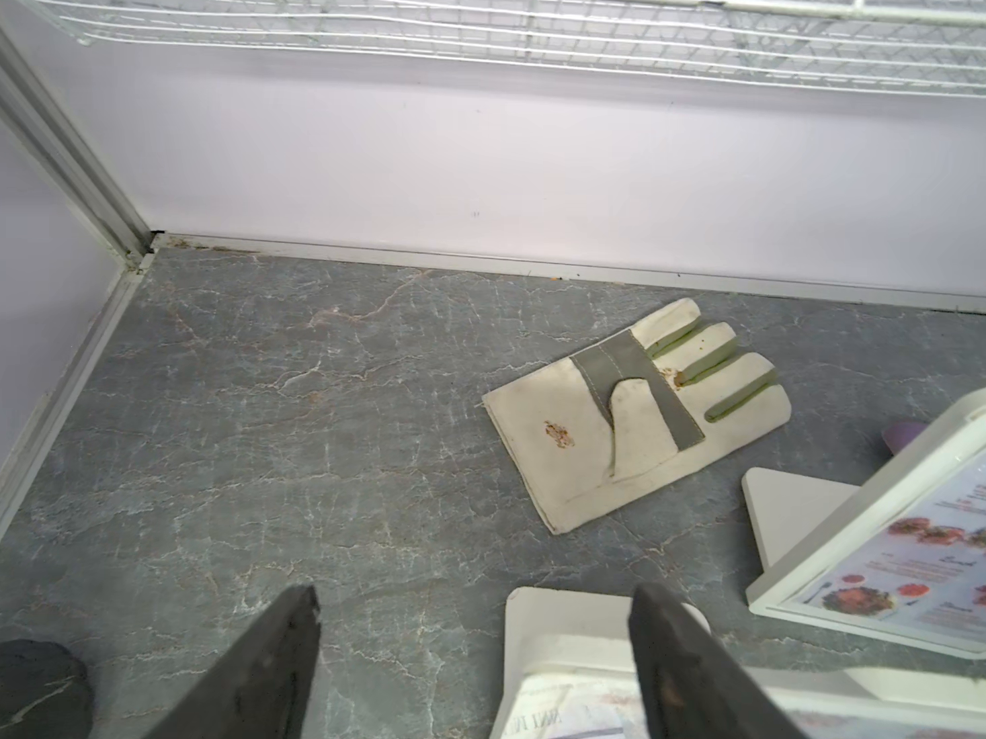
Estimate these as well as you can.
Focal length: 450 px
**Question:** how much distance between gripper fingers and the red SPECIAL MENU sheet at pixel x=984, y=564
**Answer:** About 347 mm

